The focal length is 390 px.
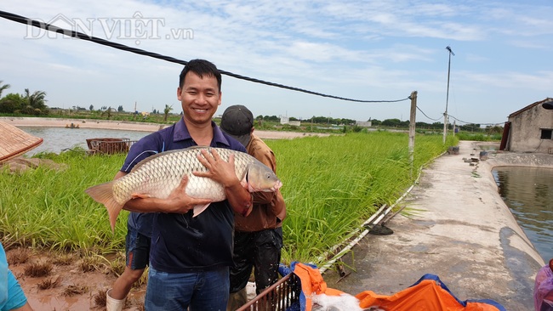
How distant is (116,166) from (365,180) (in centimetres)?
417

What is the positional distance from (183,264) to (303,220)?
100 inches

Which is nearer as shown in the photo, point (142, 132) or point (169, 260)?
point (169, 260)

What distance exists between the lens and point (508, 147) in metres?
23.2

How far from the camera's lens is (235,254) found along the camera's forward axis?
2.45m

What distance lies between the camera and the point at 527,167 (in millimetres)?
19031

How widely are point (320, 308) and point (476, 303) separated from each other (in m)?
0.93

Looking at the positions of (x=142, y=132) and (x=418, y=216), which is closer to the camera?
(x=418, y=216)

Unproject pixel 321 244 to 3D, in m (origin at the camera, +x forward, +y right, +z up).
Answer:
(3.77, 0.43, -0.86)

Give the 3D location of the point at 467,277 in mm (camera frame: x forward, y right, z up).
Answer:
(3684, 1808, -1155)

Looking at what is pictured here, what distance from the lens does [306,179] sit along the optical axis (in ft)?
17.5

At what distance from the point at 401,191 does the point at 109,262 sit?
5.77 m

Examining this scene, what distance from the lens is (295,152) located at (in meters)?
9.69

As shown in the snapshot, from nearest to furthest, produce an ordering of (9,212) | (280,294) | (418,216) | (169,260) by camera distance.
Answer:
(169,260) → (280,294) → (9,212) → (418,216)

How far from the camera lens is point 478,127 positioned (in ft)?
172

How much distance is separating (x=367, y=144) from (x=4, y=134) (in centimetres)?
1223

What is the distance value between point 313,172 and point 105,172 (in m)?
3.20

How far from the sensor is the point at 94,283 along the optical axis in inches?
124

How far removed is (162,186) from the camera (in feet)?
4.83

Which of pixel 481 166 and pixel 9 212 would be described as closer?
pixel 9 212

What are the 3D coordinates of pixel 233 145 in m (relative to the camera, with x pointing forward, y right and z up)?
(1.78, -0.20, 0.04)

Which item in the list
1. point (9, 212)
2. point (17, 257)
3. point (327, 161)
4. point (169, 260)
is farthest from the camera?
point (327, 161)

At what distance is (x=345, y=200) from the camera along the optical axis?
4.95m
